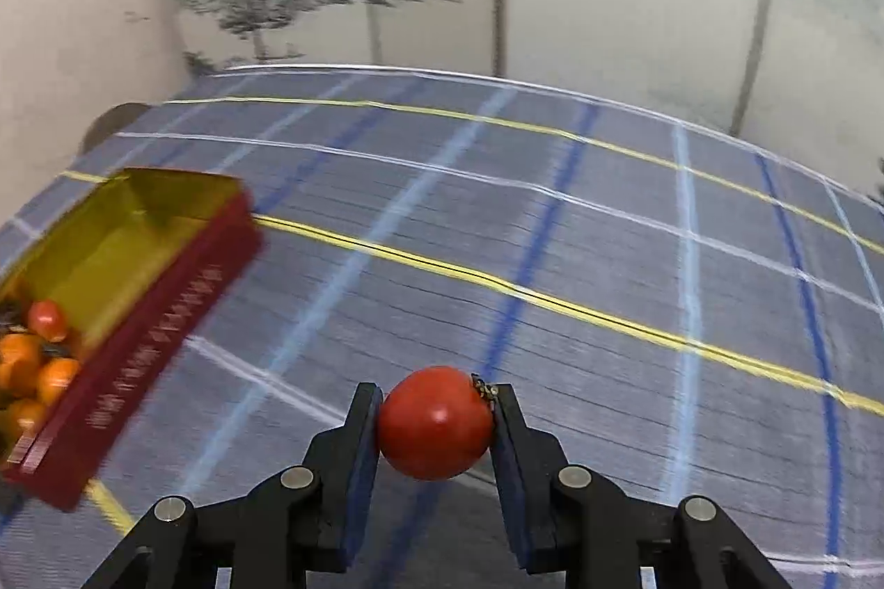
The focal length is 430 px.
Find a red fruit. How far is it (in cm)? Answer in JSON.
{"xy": [433, 421], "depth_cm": 9.8}
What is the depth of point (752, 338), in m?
0.204
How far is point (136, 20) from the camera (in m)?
1.182
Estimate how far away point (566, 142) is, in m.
0.367
